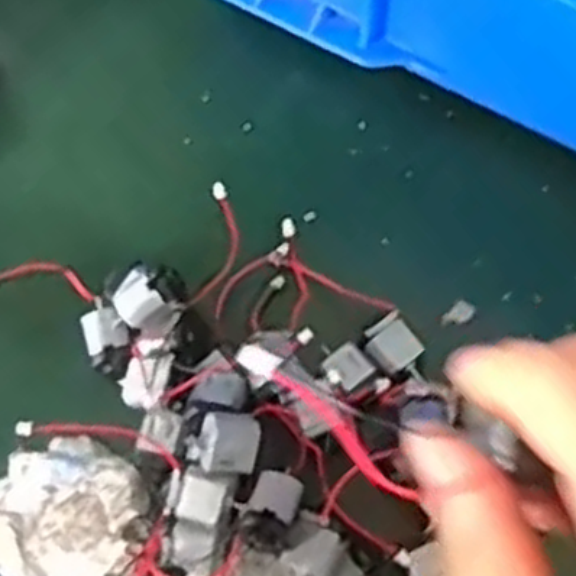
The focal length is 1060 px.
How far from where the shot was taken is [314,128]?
449mm

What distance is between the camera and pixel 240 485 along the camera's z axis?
362 millimetres

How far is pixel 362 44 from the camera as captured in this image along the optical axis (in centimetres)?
43.1

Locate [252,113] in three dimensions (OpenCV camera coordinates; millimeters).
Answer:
(-15, -75, 454)

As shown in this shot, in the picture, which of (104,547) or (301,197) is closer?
(104,547)

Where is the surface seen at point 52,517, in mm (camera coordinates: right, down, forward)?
(-83, 81, 387)

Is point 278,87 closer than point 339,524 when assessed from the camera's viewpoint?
No

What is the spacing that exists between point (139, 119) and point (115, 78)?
0.026 meters

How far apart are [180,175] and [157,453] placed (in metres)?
0.123

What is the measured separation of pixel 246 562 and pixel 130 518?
0.044 meters

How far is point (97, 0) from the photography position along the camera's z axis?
1.588 feet

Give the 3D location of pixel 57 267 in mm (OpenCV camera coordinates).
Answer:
(-91, -9, 421)

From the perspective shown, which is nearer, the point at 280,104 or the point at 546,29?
the point at 546,29

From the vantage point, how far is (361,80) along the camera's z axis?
45.6 cm

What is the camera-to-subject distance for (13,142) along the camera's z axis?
45.5 cm

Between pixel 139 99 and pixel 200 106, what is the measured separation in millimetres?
27

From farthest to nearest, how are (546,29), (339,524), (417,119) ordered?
(417,119), (546,29), (339,524)

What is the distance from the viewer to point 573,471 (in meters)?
0.171

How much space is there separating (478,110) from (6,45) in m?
0.211

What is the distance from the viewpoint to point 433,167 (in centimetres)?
44.0

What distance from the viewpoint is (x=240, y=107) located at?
456 mm

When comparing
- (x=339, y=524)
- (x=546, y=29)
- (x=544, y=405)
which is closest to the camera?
(x=544, y=405)

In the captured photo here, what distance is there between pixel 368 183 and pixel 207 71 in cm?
9.1
